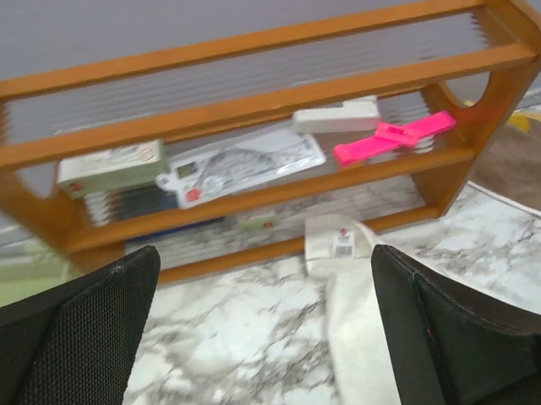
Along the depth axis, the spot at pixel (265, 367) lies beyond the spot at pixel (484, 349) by 0.391 metres.
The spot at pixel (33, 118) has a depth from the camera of 0.421 metres.
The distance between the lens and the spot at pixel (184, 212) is 0.401 metres.
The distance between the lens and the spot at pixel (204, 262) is 0.516 metres.
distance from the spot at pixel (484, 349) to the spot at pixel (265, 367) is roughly 0.433 metres
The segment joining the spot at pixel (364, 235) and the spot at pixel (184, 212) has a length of 0.258 metres.
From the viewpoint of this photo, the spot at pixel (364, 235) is 0.517 metres away.
